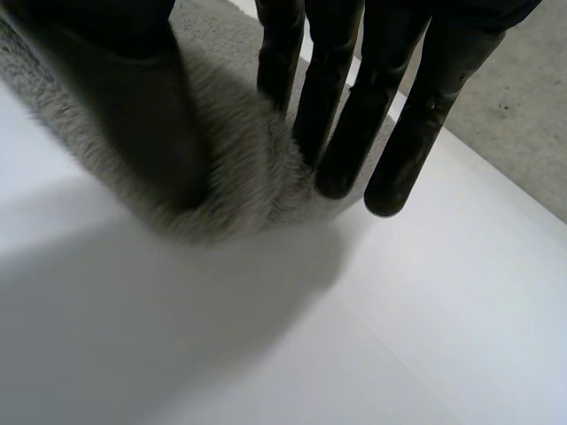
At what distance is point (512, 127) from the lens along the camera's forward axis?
54.1 cm

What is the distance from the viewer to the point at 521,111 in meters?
0.530

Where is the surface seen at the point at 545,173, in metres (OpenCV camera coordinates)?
(0.409, -0.056, 0.533)

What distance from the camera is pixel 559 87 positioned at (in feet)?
1.635

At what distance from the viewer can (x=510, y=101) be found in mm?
534

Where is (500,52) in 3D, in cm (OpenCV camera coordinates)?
(33.3, -23.8, 52.4)

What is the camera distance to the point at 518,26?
1.658 ft

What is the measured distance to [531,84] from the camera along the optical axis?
514 mm

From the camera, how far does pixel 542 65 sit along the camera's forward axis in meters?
0.502

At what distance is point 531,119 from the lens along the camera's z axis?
525mm

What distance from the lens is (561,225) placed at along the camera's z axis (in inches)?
19.47

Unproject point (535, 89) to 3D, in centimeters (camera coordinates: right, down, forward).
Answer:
(37.9, -17.8, 51.3)
